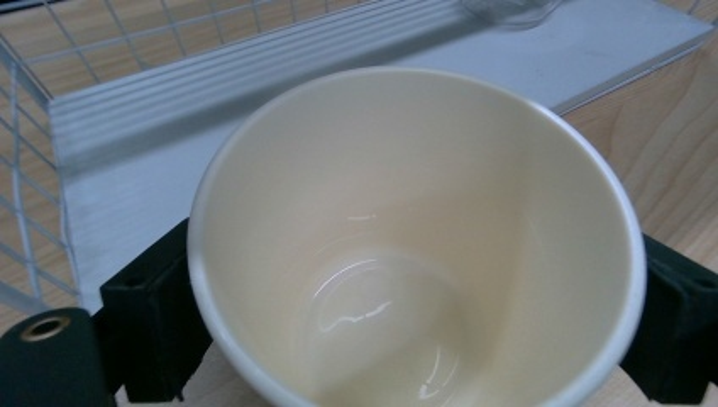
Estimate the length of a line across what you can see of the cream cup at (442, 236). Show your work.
Actual span ≈ 8.2 cm
Edge pixels: (188, 236), (640, 236)
Span in pixels = 640 − 188 = 452 px
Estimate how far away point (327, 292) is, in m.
0.118
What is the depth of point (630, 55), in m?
0.224
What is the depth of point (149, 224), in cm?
15.3
